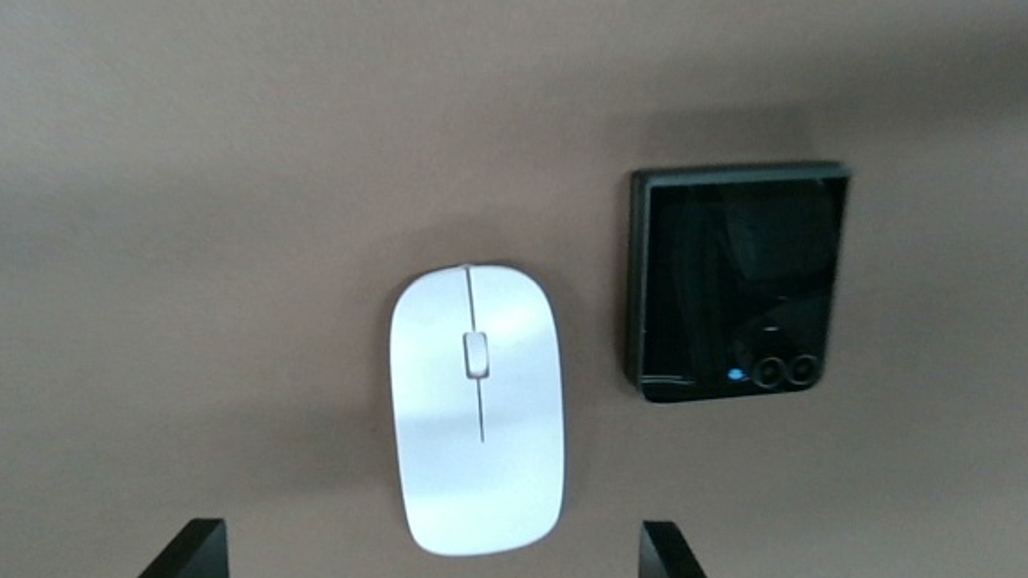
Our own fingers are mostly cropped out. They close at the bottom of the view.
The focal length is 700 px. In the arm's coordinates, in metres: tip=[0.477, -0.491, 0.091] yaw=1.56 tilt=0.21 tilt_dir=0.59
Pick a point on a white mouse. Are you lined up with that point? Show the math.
White mouse: at (477, 403)
Where the gripper would land: (419, 422)
Gap right in the picture ≈ 0.020 m
Gap up in the picture ≈ 0.006 m
Picture right, in the arm's axes = (cos(yaw), sin(yaw)) = (cos(1.56), sin(1.56)) = (0.011, 1.000)
Picture up, in the arm's axes = (-sin(yaw), cos(yaw)) = (-1.000, 0.011)
Move = gap right × picture right + gap up × picture up = 0.020 × (0.011, 1.000) + 0.006 × (-1.000, 0.011) = (-0.006, 0.020) m
Goal = tip + move = (0.477, -0.491) + (-0.006, 0.020) = (0.471, -0.471) m
Length of the move = √((-0.006)² + 0.020²) = 0.021 m
Lined up (within 0.02 m)? 0.021 ≥ 0.02, so no
